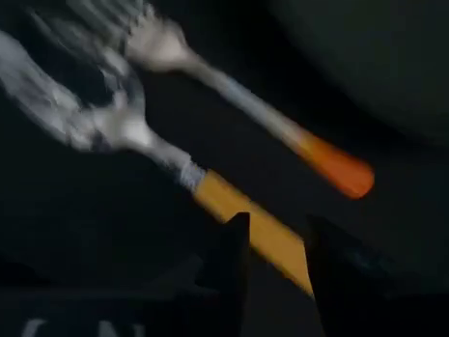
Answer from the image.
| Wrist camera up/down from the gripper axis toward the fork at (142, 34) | up |
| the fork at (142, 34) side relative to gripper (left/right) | left |
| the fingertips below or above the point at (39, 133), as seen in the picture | below |
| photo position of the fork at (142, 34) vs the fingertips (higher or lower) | higher |
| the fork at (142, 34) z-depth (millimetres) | 142 |
